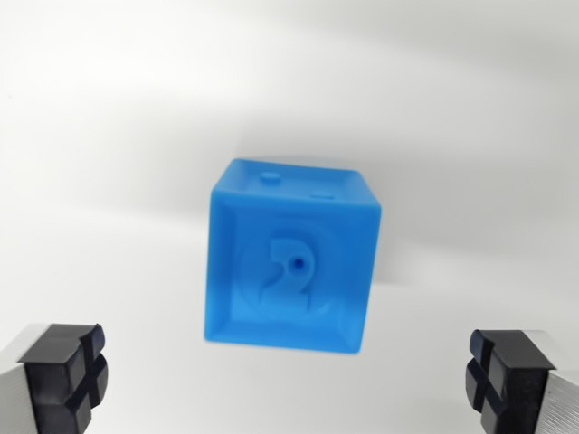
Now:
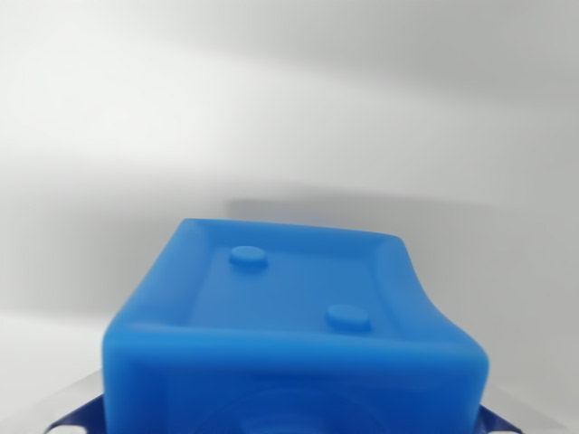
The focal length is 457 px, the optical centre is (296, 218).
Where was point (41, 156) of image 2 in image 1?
[133, 124]
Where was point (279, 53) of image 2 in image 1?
[287, 58]
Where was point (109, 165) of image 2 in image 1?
[177, 130]
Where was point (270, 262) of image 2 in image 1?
[282, 183]
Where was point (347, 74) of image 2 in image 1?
[330, 71]
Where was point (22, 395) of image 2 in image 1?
[111, 289]
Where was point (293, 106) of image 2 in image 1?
[296, 91]
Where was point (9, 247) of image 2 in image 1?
[109, 184]
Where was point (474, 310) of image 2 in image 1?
[415, 228]
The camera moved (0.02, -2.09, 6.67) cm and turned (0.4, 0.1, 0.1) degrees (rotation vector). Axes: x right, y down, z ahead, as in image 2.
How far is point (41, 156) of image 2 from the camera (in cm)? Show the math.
Match in image 1: (133, 124)
Lens distortion: small
Corrected for the turn = (133, 124) rotated by (-0.4, -0.1, -0.1) degrees = (132, 128)
Shift in x = 132 - 41 = 91 px
Pixels from centre = 132 - 296 = -164 px
Depth = (focal length * move right - pixels from centre * move ahead) / shift = (457 * 0.02 - (-164) * 6.67) / 91 = (9.14 - (-1093.88)) / 91 = 1103.02 / 91 = 12.1 cm
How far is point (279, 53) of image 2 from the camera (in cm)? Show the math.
Match in image 1: (287, 58)
Lens distortion: small
Corrected for the turn = (287, 58) rotated by (-0.4, -0.1, -0.1) degrees = (286, 62)
Shift in y = 62 - 53 = 9 px, too small to triangulate
Depth by eye ~ 11.3 cm
